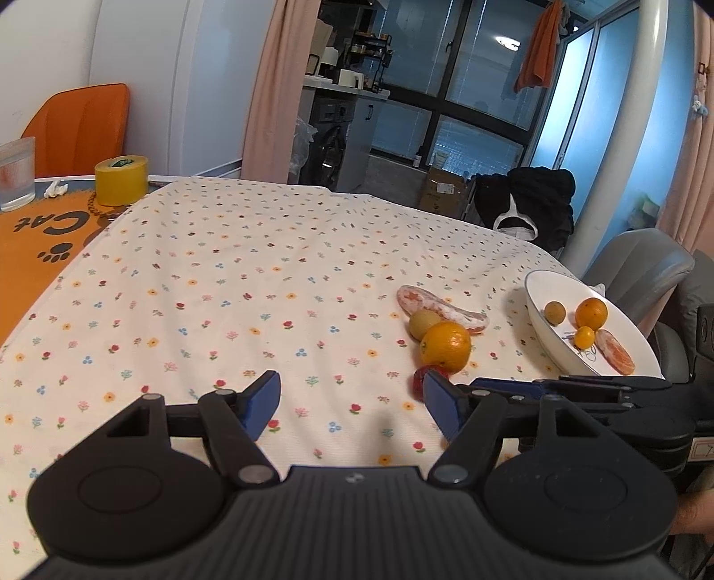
Pixel (196, 191) appears at a camera distance of 40 cm.
The estimated depth of pixel (537, 410) from the camera is 9 cm.
The range from the camera to pixel (247, 27) is 73 cm.
The real-world distance between pixel (85, 299) and pixel (319, 135) is approximately 159 cm.
Pixel (319, 135) sits 156 cm from the camera.
